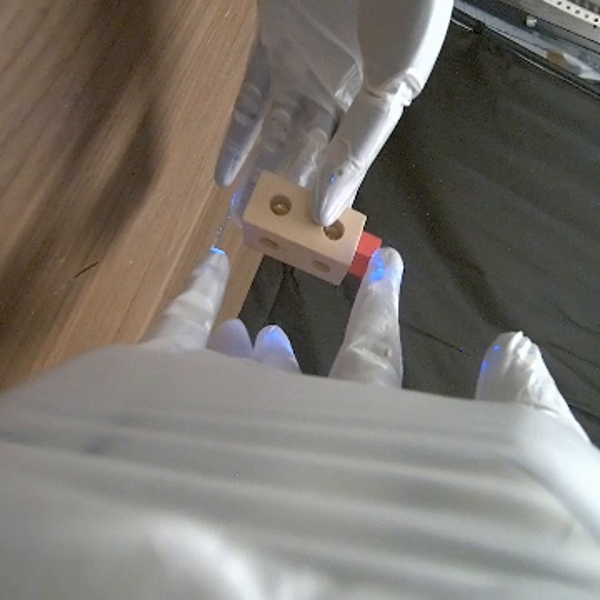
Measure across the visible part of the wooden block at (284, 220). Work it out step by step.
Real size ≈ 6.0 cm
Endpoints: (247, 204), (353, 251)
Size in the image = sqrt((353 - 247)^2 + (251 - 204)^2) = 116 px
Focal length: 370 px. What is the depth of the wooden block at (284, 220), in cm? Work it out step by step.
Distance from the camera = focal length * real size / size in the image = 370 * 6.0 / 116 = 19.1 cm
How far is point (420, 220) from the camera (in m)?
0.821
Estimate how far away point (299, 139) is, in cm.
23.4
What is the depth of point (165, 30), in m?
0.246
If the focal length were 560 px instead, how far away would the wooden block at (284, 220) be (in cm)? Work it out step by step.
Distance from the camera = focal length * real size / size in the image = 560 * 6.0 / 116 = 29.0 cm
